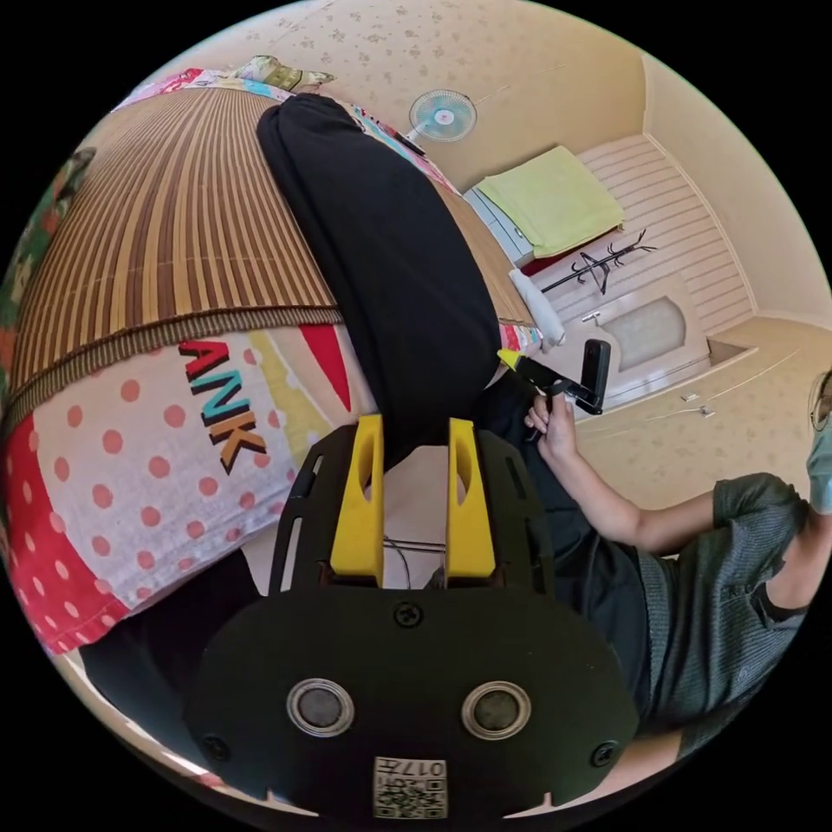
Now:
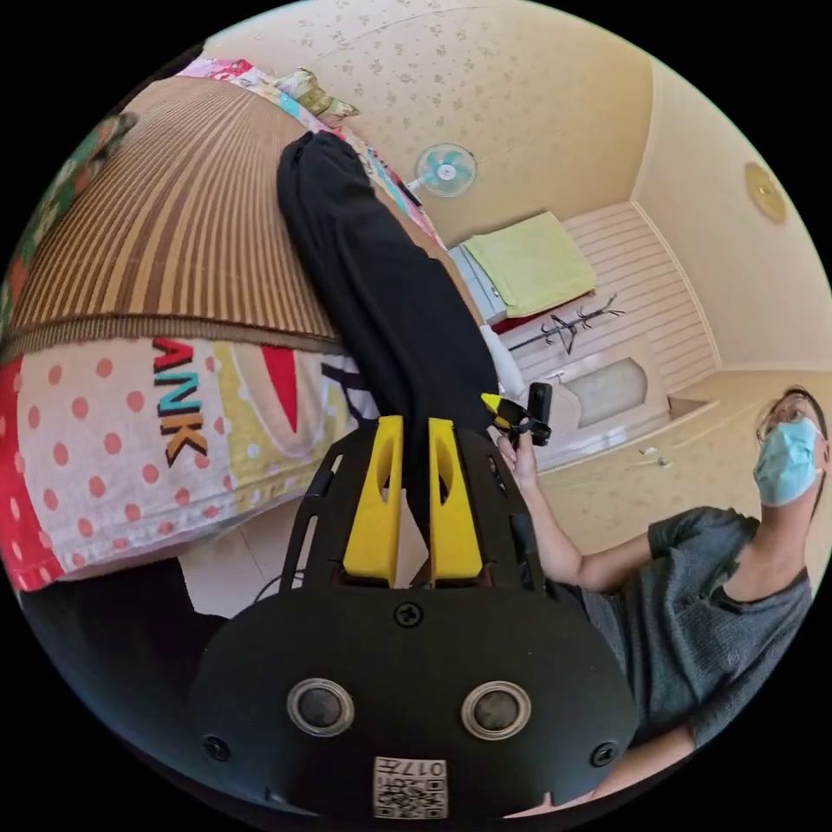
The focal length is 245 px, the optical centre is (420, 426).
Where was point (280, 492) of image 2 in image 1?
hidden
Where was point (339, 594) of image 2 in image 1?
on the gripper
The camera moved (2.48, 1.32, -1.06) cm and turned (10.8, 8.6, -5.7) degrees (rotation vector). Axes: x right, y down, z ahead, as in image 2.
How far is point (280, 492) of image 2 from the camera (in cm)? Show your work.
Same point in image 1: hidden, so can't triangulate
Depth by eye: about 22.5 cm
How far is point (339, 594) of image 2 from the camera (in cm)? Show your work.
Same point in image 1: it moves with the camera, so can't triangulate
Depth by eye: about 5.0 cm
